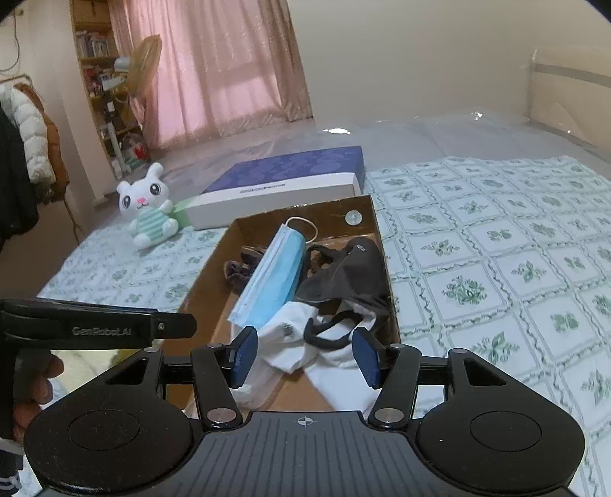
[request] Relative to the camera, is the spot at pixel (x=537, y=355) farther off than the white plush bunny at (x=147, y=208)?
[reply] no
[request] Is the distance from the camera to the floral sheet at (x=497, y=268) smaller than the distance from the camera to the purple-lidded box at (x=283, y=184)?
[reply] yes
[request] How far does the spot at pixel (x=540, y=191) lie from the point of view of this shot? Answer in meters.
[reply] 0.432
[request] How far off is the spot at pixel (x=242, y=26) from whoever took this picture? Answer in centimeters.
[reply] 148.8
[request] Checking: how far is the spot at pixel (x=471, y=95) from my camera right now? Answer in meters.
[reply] 1.067
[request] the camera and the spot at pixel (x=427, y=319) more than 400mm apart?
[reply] no
